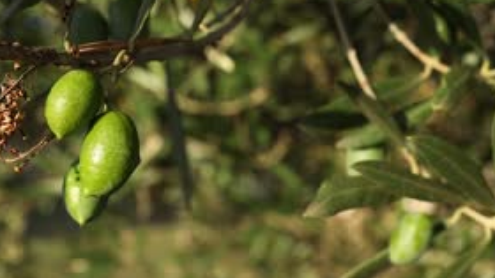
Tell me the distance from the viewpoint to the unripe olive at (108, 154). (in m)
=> 0.297 m.
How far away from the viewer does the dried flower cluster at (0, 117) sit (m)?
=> 0.312 m.
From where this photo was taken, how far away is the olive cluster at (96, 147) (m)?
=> 0.298 m.
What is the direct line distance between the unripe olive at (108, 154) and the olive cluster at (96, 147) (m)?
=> 0.004 m.
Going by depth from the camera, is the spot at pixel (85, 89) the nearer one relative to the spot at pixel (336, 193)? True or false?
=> True.
